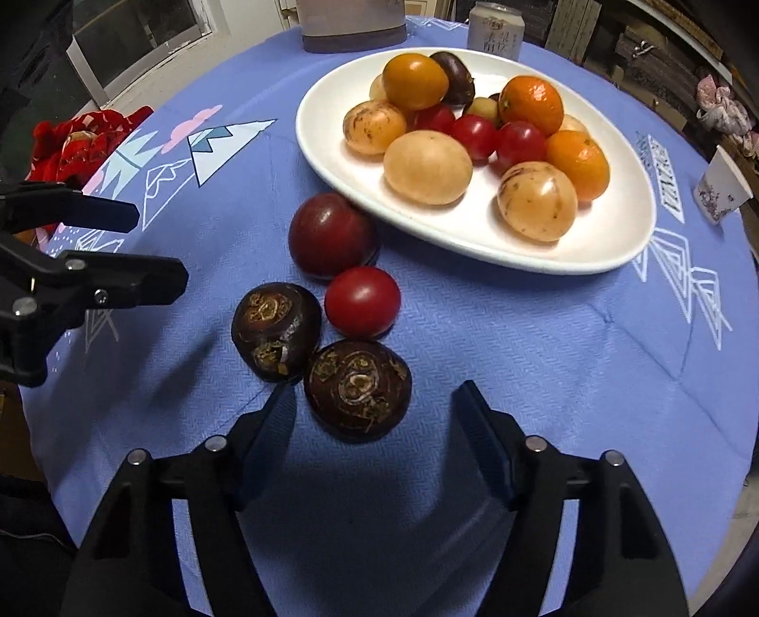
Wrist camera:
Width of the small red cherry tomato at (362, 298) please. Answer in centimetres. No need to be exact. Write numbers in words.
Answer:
Three centimetres.
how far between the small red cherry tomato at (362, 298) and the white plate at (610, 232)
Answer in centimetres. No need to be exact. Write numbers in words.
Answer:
Fifteen centimetres.
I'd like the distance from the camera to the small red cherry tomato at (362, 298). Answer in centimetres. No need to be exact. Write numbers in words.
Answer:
Eleven centimetres.
